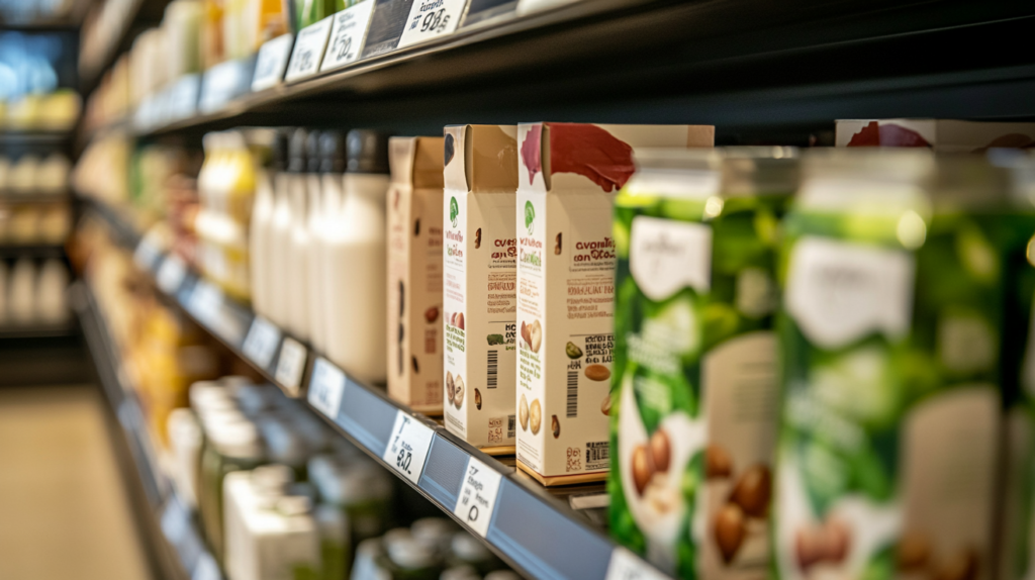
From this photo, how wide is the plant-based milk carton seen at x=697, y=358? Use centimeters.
7.3 centimeters.
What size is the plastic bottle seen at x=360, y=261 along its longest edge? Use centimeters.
19.8 centimeters.
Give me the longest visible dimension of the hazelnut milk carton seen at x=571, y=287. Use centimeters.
20.4 centimeters.
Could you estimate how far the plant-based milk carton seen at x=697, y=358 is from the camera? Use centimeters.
65.5 centimeters.
